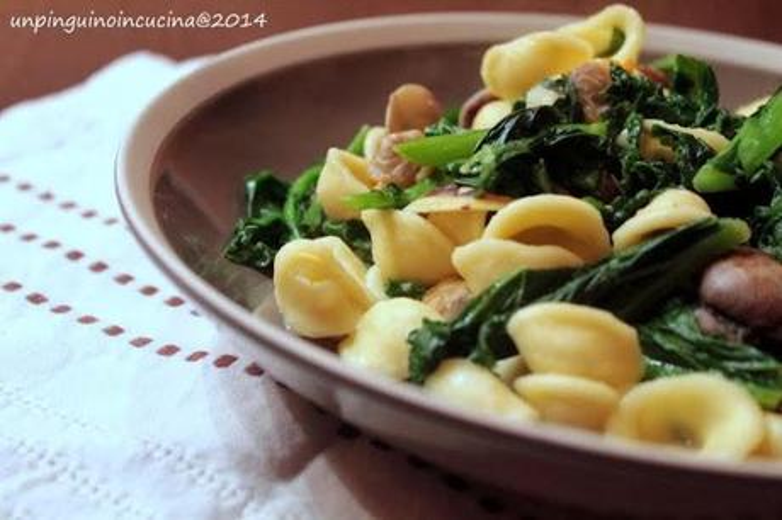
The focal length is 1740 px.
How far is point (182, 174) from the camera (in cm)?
32.9
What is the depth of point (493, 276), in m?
0.283
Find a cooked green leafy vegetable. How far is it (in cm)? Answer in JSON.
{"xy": [575, 288], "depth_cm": 27.7}
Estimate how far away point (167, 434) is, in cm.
28.7
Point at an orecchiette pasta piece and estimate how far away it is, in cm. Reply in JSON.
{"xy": [691, 415], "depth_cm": 26.1}
